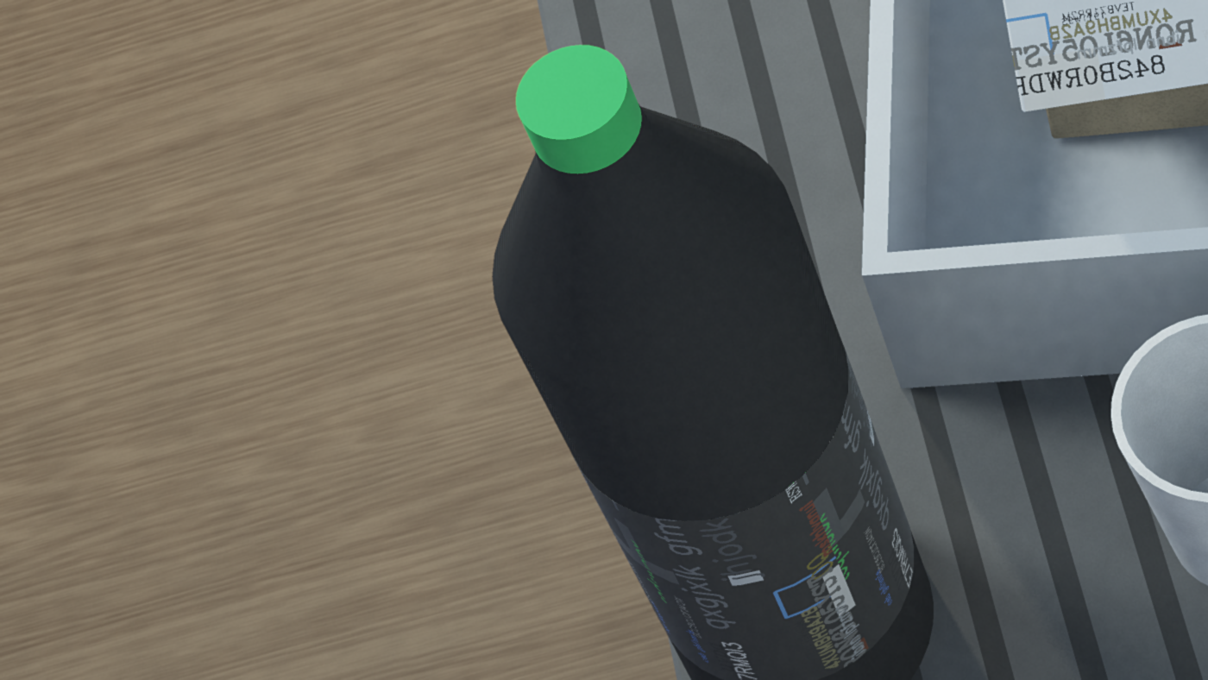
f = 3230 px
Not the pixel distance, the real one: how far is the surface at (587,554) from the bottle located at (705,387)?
About 956 millimeters, straight-line.
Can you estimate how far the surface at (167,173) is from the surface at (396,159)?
About 154 millimeters.
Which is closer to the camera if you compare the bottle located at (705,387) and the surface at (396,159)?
Closer: the bottle located at (705,387)
